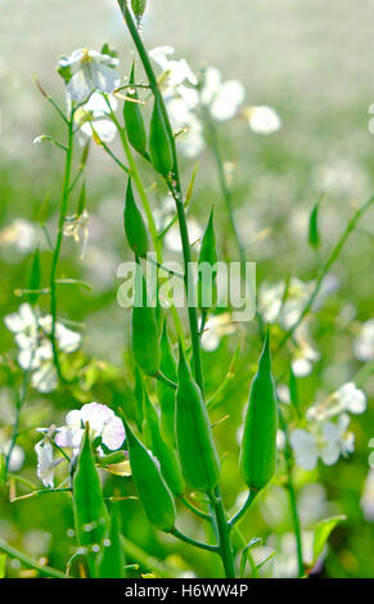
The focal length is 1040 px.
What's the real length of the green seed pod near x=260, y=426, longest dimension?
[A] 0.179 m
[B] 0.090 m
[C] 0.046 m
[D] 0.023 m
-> C
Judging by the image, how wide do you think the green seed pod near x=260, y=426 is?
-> 0.009 m.
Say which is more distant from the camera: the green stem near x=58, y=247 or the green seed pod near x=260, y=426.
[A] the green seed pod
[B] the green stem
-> B
